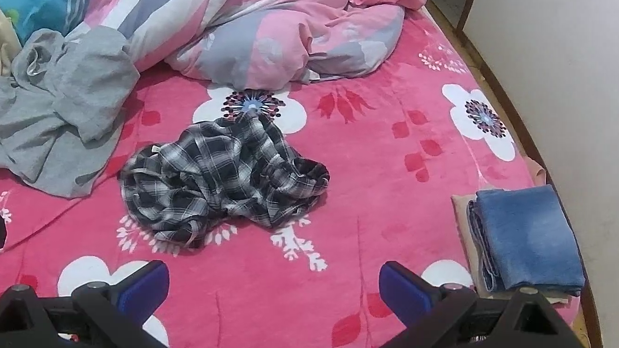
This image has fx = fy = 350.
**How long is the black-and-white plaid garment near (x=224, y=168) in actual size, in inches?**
13

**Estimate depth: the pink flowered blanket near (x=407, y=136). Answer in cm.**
73

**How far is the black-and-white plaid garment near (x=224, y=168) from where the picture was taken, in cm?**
57

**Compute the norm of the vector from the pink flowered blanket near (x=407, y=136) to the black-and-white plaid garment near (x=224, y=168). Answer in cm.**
42

